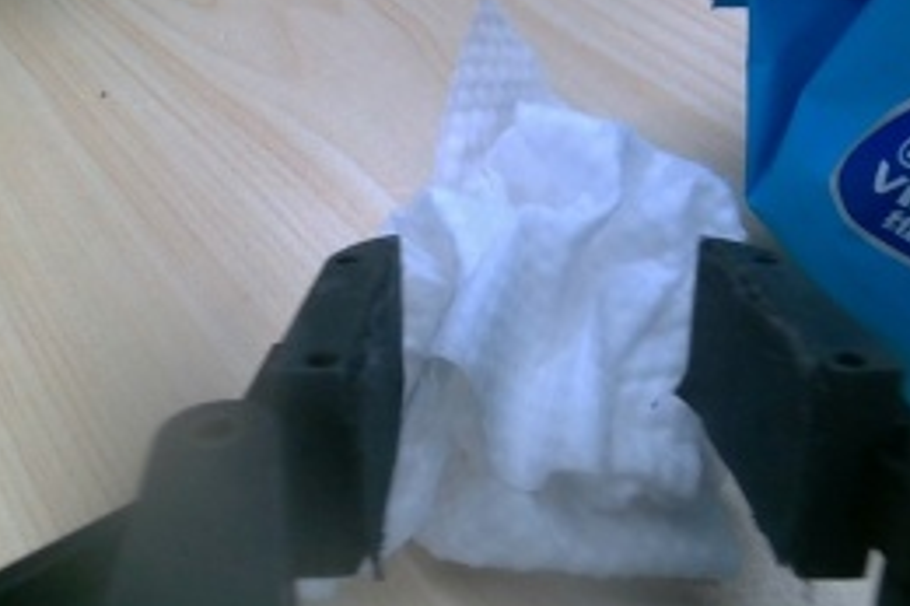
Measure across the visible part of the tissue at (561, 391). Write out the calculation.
True span: about 5.3 cm
Endpoints: (556, 567), (570, 109)
Apparent span = sqrt((570 - 556)^2 + (567 - 109)^2) = 458 px
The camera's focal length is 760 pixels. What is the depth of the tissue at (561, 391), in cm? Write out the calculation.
Distance from the camera = focal length * true span / apparent span = 760 * 5.3 / 458 = 8.8 cm
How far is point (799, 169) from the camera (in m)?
0.120
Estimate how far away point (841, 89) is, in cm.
11.3
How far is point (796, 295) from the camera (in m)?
0.079
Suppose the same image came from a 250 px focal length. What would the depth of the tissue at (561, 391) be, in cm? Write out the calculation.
Distance from the camera = focal length * true span / apparent span = 250 * 5.3 / 458 = 2.9 cm
